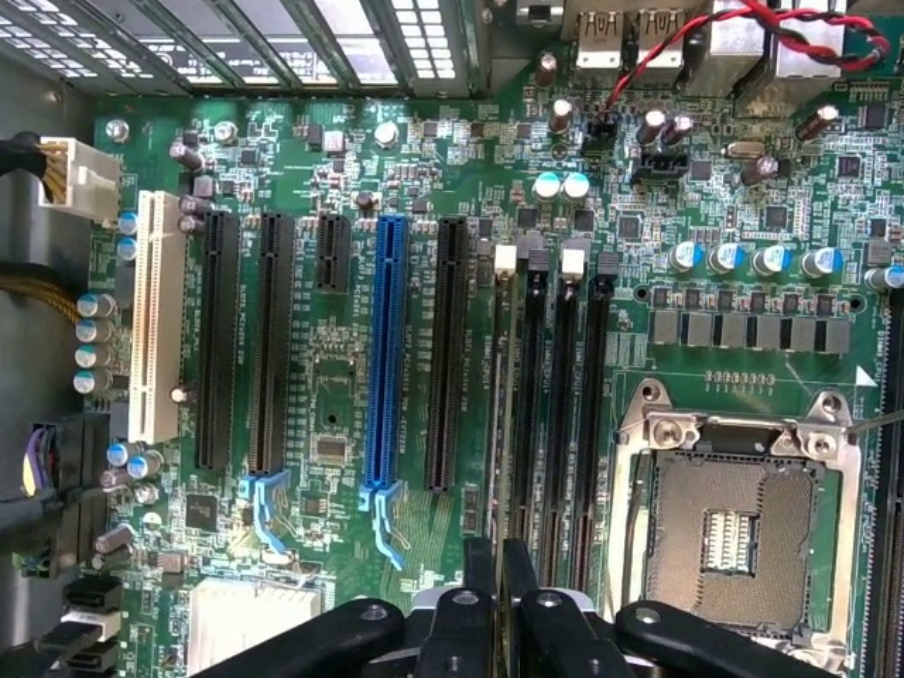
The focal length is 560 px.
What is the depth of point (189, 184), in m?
0.199
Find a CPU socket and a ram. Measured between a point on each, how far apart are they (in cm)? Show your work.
CPU socket: pixel (735, 531), depth ≈ 18.0 cm
Ram: pixel (496, 410), depth ≈ 18.8 cm
Gap in the image plane ≈ 8.7 cm
Depth gap = 18.8 - 18.0 = 0.8 cm
Total distance = √(gap in the image plane² + depth gap²) = √(8.7² + 0.8²) = 8.7 cm
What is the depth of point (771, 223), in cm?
17.8
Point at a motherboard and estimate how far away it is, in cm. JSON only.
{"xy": [331, 389], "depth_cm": 19.6}
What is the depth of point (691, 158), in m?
0.181
